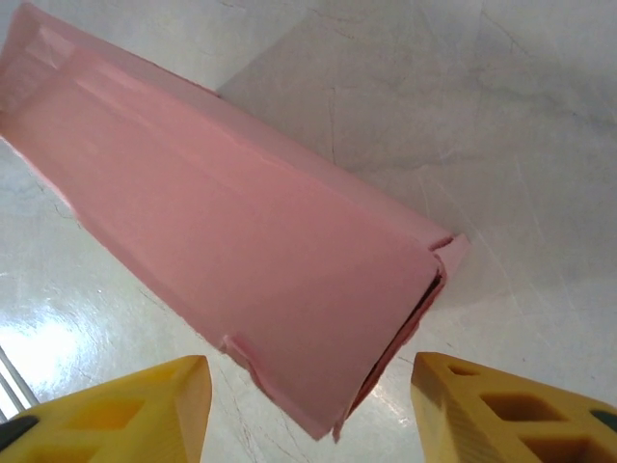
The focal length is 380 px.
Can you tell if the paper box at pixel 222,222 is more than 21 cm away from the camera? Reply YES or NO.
NO.

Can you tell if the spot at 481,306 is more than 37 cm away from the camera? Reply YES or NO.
NO.

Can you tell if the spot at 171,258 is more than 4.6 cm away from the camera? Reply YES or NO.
YES.

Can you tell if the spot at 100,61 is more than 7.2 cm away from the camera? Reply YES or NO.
YES.

